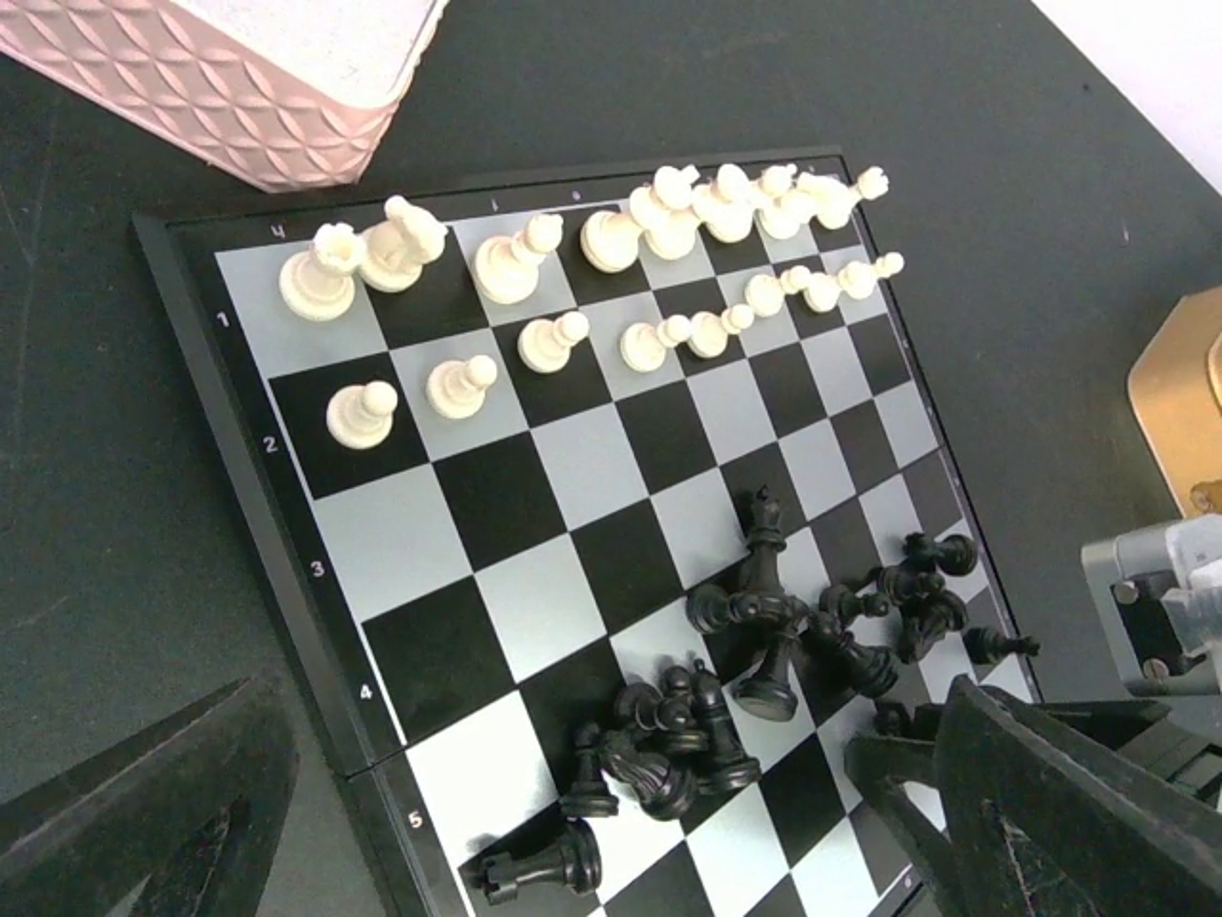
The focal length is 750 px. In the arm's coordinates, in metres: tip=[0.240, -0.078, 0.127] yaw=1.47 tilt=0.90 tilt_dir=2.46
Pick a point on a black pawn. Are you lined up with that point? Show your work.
Black pawn: at (569, 864)
Spot straight below the gripper: (373, 696)
Offset right in the picture ≈ 0.048 m
Offset up in the picture ≈ -0.040 m
Picture right, in the arm's axes = (cos(yaw), sin(yaw)) = (cos(1.47), sin(1.47)) = (0.101, 0.995)
Picture up, in the arm's axes = (-sin(yaw), cos(yaw)) = (-0.995, 0.101)
Move = offset right * picture right + offset up * picture up = 0.048 * (0.101, 0.995) + (-0.040) * (-0.995, 0.101) = (0.045, 0.044) m
Target = tip + move = (0.240, -0.078) + (0.045, 0.044) = (0.285, -0.034) m
Distance to move = sqrt(0.045^2 + 0.044^2) = 0.063 m
Lined up (within 0.02 m)? 0.063 >= 0.02, so no
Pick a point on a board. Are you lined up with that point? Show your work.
Board: at (478, 574)
Spot straight below the gripper: (373, 696)
Offset right in the picture ≈ 0.025 m
Offset up in the picture ≈ 0.032 m
Picture right, in the arm's axes = (cos(yaw), sin(yaw)) = (cos(1.47), sin(1.47)) = (0.101, 0.995)
Picture up, in the arm's axes = (-sin(yaw), cos(yaw)) = (-0.995, 0.101)
Move = offset right * picture right + offset up * picture up = 0.025 * (0.101, 0.995) + 0.032 * (-0.995, 0.101) = (-0.029, 0.028) m
Target = tip + move = (0.240, -0.078) + (-0.029, 0.028) = (0.211, -0.050) m
Distance to move = sqrt((-0.029)^2 + 0.028^2) = 0.040 m
Lined up (within 0.02 m)? 0.040 >= 0.02, so no
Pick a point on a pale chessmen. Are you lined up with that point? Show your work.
Pale chessmen: at (316, 277)
Spot straight below the gripper: (373, 696)
Offset right in the picture ≈ -0.027 m
Offset up in the picture ≈ 0.097 m
Picture right, in the arm's axes = (cos(yaw), sin(yaw)) = (cos(1.47), sin(1.47)) = (0.101, 0.995)
Picture up, in the arm's axes = (-sin(yaw), cos(yaw)) = (-0.995, 0.101)
Move = offset right * picture right + offset up * picture up = -0.027 * (0.101, 0.995) + 0.097 * (-0.995, 0.101) = (-0.099, -0.017) m
Target = tip + move = (0.240, -0.078) + (-0.099, -0.017) = (0.141, -0.095) m
Distance to move = sqrt((-0.099)^2 + (-0.017)^2) = 0.100 m
Lined up (within 0.02 m)? 0.100 >= 0.02, so no
